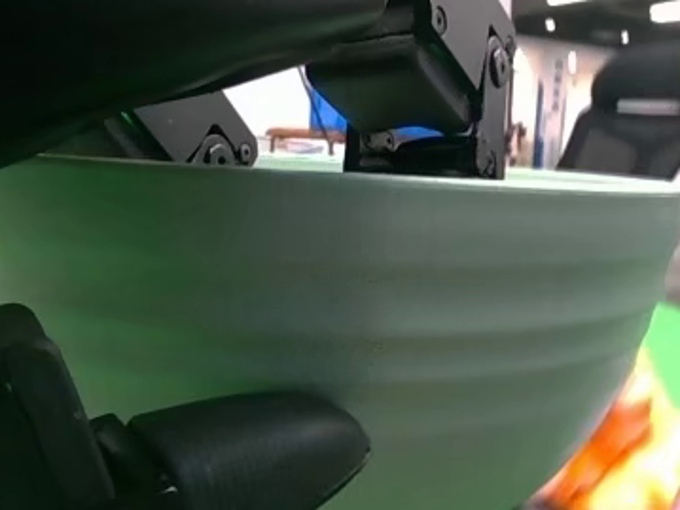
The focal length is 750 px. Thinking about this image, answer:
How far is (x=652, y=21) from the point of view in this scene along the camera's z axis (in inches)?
193.04

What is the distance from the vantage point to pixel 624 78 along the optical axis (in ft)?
6.366

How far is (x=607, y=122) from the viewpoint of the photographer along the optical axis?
2.047 meters

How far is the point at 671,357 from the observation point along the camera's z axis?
641mm

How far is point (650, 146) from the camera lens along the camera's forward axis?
1921mm
